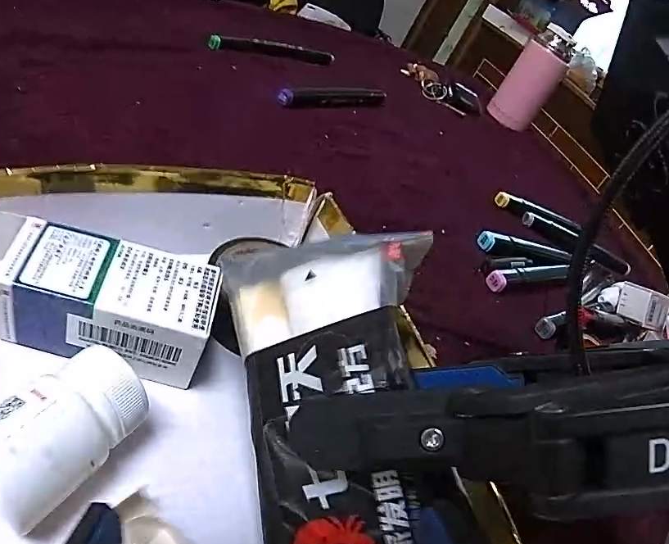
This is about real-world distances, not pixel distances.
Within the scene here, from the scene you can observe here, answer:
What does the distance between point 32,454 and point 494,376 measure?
0.143 metres

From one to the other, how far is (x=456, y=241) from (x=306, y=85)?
205mm

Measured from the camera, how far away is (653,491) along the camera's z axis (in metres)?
0.071

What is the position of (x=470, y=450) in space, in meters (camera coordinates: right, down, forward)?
(0.030, 0.037, 0.101)

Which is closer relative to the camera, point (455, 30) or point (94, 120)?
point (94, 120)

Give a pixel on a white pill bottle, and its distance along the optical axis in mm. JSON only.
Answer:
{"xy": [55, 436], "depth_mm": 112}

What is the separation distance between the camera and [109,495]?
13.0 centimetres

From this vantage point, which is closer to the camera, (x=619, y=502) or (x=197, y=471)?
(x=619, y=502)

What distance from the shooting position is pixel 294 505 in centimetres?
12.5

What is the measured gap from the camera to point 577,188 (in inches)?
25.79

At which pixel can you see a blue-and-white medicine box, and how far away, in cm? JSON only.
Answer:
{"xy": [108, 313], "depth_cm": 14.2}

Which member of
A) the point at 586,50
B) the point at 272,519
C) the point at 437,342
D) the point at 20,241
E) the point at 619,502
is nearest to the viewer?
the point at 619,502

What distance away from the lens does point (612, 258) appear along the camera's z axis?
0.474m

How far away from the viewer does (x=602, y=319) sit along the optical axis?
1.254 ft

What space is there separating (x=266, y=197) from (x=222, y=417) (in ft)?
0.334

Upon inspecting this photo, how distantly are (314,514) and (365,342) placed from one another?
51 mm

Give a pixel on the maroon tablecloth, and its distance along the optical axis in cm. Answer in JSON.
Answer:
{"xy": [67, 75], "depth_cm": 29.8}

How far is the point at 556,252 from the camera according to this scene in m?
0.408

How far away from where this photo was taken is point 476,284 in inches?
12.79

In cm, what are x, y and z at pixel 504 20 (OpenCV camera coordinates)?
(52.5, -78.2, 133.2)
